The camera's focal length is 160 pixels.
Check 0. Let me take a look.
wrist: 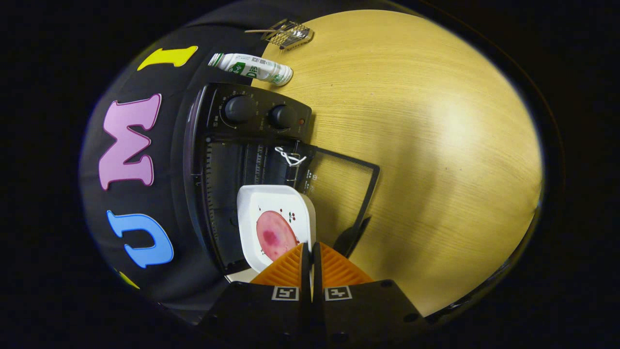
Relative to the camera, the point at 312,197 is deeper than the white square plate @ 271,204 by 0.085 m.
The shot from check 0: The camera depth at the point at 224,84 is 0.123 m.
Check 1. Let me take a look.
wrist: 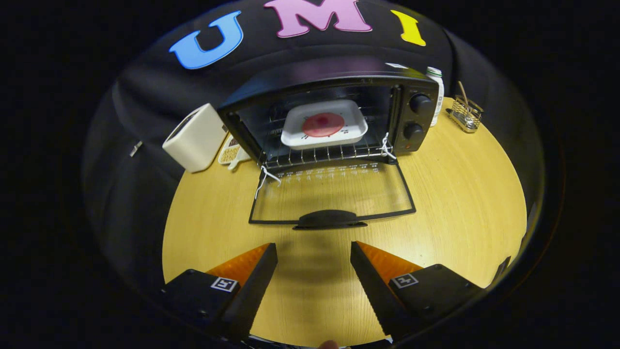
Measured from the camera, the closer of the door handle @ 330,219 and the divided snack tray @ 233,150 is the door handle.
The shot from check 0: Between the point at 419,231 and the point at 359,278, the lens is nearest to the point at 359,278.
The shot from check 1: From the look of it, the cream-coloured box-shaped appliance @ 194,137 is 0.355 m from the camera.
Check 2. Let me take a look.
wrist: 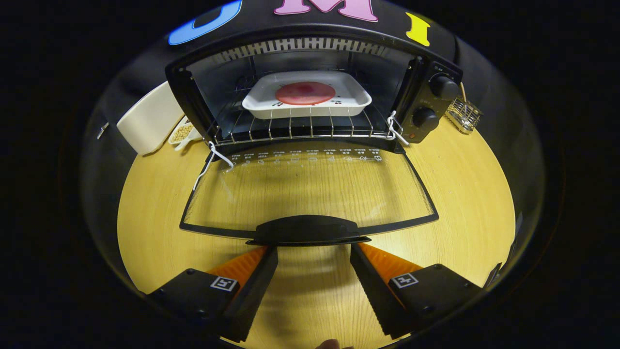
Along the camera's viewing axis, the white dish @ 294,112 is 0.165 m out.
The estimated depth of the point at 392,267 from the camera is 0.088 m.
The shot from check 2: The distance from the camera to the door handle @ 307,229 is 0.139 m.
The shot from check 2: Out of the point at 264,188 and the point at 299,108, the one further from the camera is the point at 264,188.
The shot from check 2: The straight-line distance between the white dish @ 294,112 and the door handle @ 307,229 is 0.143 m.
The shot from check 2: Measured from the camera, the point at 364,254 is 0.119 m away.
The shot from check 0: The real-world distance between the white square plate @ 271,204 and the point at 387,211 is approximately 0.164 m.
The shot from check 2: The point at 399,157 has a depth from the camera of 0.230 m.
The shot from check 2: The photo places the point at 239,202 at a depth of 0.192 m.
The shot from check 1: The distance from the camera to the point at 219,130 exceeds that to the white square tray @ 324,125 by 0.165 m.
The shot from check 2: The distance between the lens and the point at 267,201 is 0.193 m.
